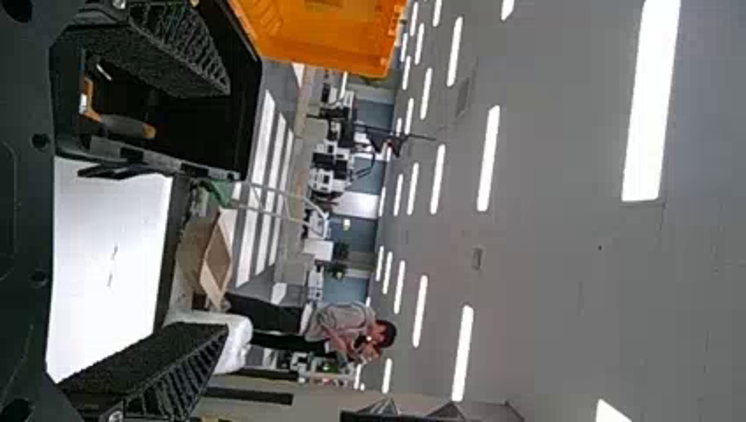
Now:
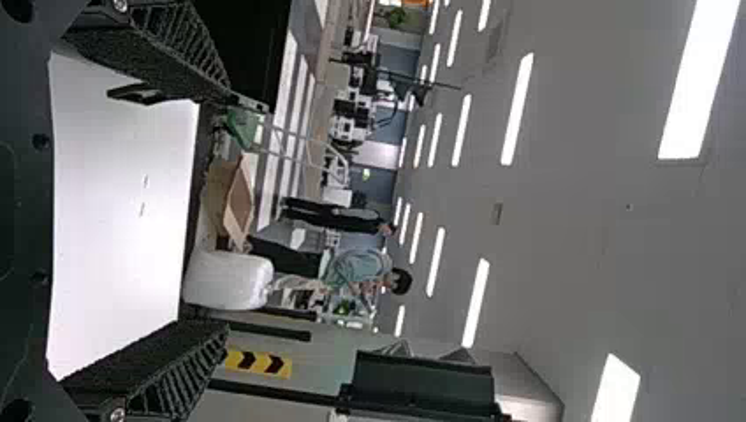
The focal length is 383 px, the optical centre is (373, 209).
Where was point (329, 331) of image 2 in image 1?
[312, 392]
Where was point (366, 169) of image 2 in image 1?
[347, 219]
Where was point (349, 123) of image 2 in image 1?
[328, 175]
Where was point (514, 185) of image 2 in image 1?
[492, 231]
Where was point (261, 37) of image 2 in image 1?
[232, 111]
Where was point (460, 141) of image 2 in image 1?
[437, 189]
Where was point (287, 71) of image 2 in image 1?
[266, 127]
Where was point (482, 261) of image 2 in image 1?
[467, 308]
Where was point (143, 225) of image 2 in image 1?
[111, 296]
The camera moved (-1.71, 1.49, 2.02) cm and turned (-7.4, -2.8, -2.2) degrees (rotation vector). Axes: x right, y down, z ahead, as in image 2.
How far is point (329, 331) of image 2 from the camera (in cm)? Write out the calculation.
Match in image 1: (312, 392)
Lens distortion: small
Corrected for the turn = (312, 392) rotated by (7.4, 2.8, 2.2) degrees = (328, 332)
Parallax in x = 328 − 329 = -1 px, too small to triangulate
Depth ≈ 297.0 cm
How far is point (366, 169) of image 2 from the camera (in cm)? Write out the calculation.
Match in image 1: (347, 219)
Lens distortion: small
Corrected for the turn = (347, 219) rotated by (7.4, 2.8, 2.2) degrees = (366, 169)
Parallax in x = 366 − 366 = 0 px, too small to triangulate
Depth ≈ 1209.9 cm
